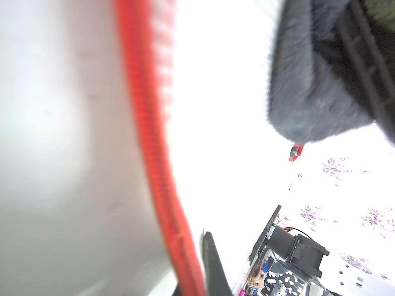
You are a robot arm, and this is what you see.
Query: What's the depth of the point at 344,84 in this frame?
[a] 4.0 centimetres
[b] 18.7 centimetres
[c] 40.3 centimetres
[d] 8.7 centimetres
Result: [d] 8.7 centimetres
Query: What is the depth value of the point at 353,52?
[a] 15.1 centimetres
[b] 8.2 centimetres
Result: [b] 8.2 centimetres
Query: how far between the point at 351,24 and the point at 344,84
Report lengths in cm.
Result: 2.7 centimetres.
